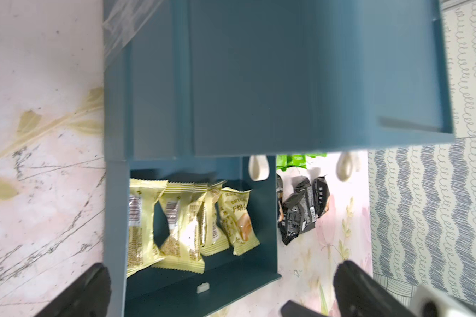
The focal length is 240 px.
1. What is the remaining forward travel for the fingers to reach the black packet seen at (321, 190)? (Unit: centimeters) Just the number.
29.7
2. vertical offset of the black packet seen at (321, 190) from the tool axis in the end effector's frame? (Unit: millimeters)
down by 190
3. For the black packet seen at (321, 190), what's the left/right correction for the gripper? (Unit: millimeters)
right by 183
